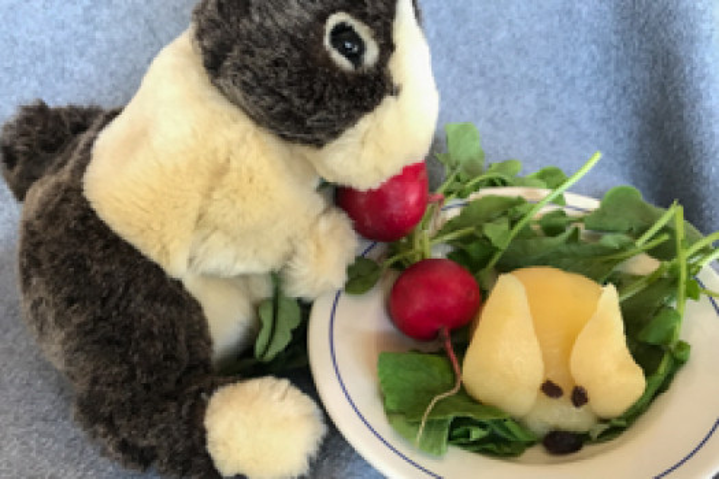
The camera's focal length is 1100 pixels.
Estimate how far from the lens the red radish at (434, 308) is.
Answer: 40.1 centimetres
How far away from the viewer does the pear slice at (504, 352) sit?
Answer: 37.2 centimetres
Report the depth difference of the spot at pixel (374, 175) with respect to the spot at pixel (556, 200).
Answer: -10.6 centimetres
